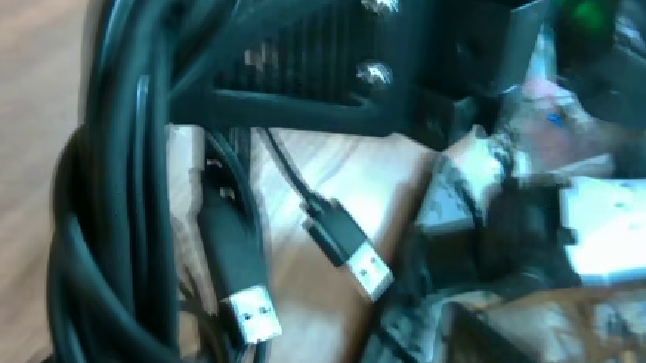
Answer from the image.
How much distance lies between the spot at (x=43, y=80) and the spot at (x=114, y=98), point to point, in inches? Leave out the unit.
10.6
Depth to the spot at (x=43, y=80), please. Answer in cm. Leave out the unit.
30.0
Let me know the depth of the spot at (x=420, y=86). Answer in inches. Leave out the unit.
5.6
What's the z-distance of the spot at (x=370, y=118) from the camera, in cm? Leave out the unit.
14.1
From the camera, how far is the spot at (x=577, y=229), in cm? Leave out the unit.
36.3
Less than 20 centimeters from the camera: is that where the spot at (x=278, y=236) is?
no
